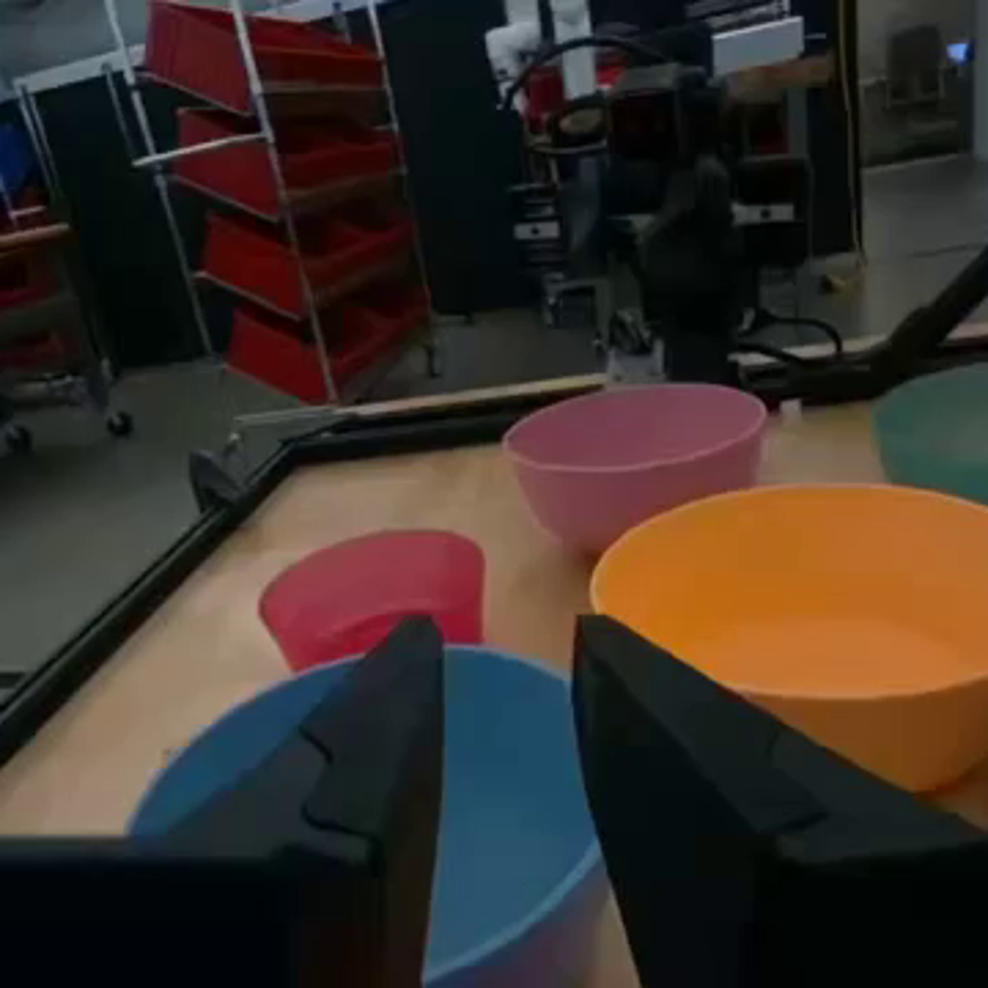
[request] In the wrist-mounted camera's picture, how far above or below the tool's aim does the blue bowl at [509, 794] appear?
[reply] 15.9 centimeters down
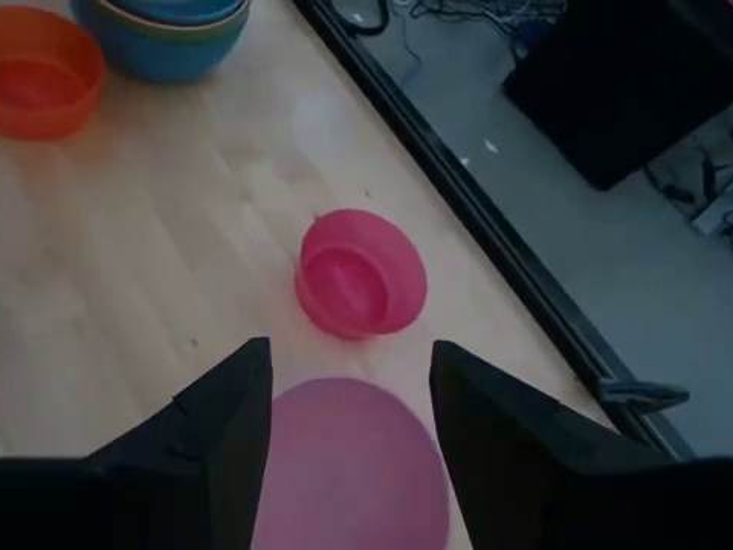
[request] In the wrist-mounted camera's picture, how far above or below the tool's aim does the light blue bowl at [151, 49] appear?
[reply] 9.1 centimeters up
